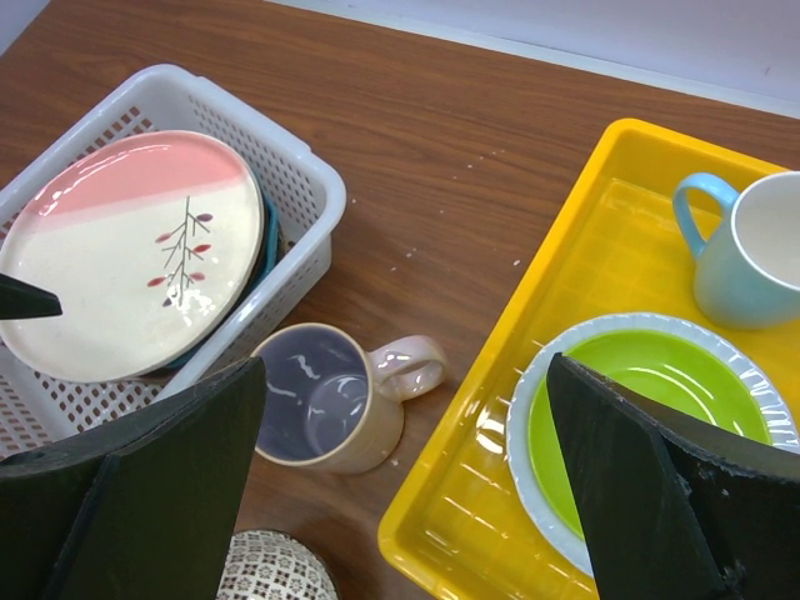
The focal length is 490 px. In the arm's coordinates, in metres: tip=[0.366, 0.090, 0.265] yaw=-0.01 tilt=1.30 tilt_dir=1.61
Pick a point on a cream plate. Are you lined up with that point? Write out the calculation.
Cream plate: at (143, 236)
Going straight down, the gripper lands at: (461, 461)
Error right in the image ≈ -0.225 m
Error up in the image ≈ 0.153 m
Image right, in the arm's axes = (cos(yaw), sin(yaw)) = (cos(-0.01), sin(-0.01)) = (1.000, -0.010)
Image up, in the arm's axes = (-sin(yaw), cos(yaw)) = (0.010, 1.000)
Move = error right × image right + error up × image up = -0.225 × (1.000, -0.010) + 0.153 × (0.010, 1.000) = (-0.223, 0.155) m
Target = tip + move = (0.366, 0.090) + (-0.223, 0.155) = (0.143, 0.245) m
Distance to move = √((-0.223)² + 0.155²) = 0.272 m
Lined up (within 0.02 m)? 0.272 ≥ 0.02, so no
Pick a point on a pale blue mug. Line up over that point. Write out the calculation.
Pale blue mug: at (748, 263)
Going straight down, the gripper lands at: (461, 461)
Error right in the image ≈ 0.181 m
Error up in the image ≈ 0.097 m
Image right, in the arm's axes = (cos(yaw), sin(yaw)) = (cos(-0.01), sin(-0.01)) = (1.000, -0.010)
Image up, in the arm's axes = (-sin(yaw), cos(yaw)) = (0.010, 1.000)
Move = error right × image right + error up × image up = 0.181 × (1.000, -0.010) + 0.097 × (0.010, 1.000) = (0.182, 0.095) m
Target = tip + move = (0.366, 0.090) + (0.182, 0.095) = (0.548, 0.185) m
Distance to move = √(0.182² + 0.095²) = 0.205 m
Already lined up (within 0.02 m)? 0.205 ≥ 0.02, so no
